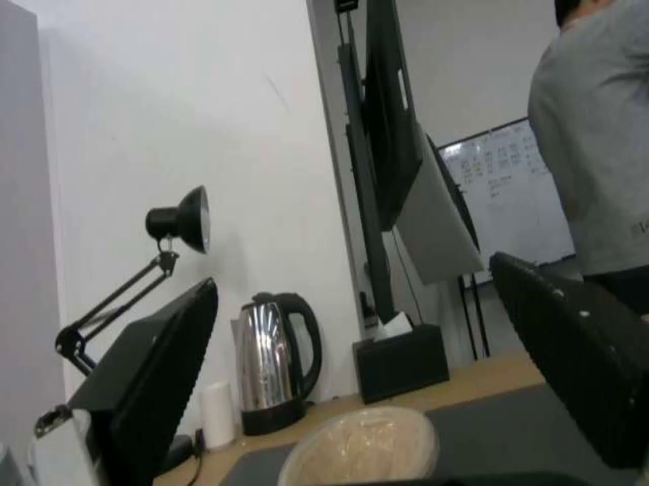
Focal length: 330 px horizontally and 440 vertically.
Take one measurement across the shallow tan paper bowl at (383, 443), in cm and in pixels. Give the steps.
Actual size ≈ 15.6 cm
Edge pixels: (292, 450), (438, 440)
Apparent size = sqrt((438 - 292)^2 + (450 - 440)^2) = 146 px
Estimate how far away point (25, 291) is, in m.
0.88
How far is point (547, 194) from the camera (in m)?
2.70
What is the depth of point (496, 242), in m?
2.74
